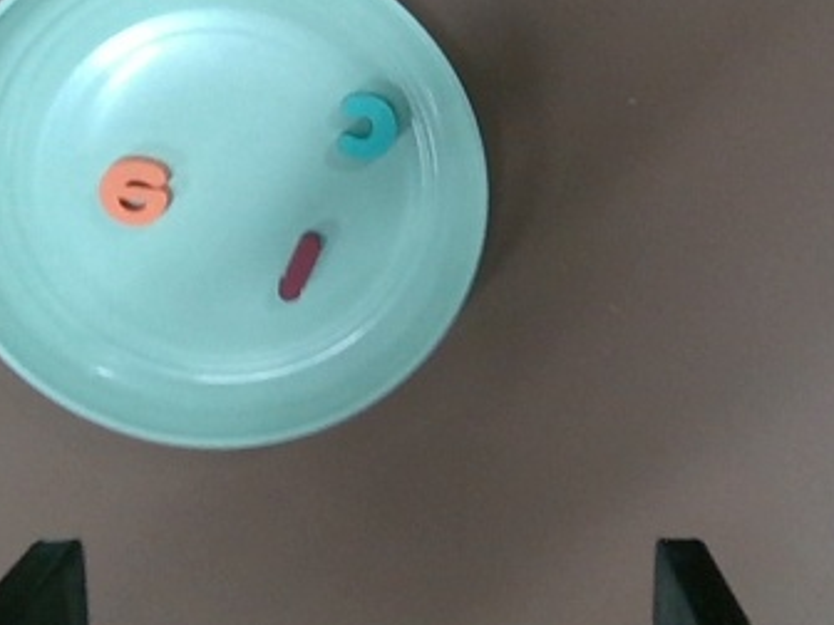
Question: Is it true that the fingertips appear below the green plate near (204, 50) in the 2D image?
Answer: yes

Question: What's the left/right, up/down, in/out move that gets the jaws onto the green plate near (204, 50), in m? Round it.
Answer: left by 0.07 m, then up by 0.10 m, then forward by 0.19 m

